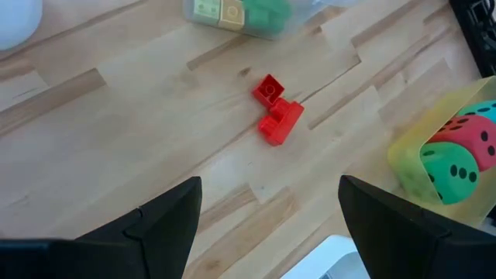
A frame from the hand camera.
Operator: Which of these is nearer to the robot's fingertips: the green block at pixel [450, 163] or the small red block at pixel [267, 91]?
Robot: The small red block.
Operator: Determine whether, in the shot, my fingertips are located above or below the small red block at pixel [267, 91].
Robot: Below.
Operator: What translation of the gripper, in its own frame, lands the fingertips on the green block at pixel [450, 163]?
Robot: 29.7 cm right, 10.7 cm down, 25.2 cm forward.
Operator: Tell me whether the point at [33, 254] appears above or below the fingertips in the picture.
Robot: Below.
